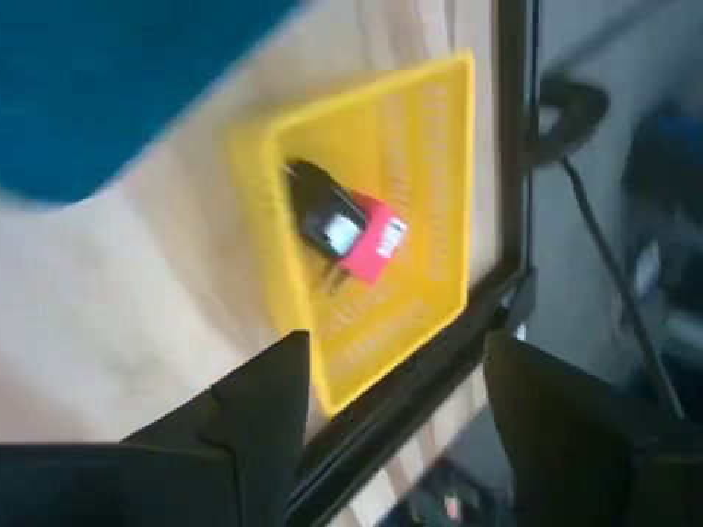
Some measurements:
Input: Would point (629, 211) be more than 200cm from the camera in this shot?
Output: yes
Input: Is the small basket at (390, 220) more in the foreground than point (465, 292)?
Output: yes
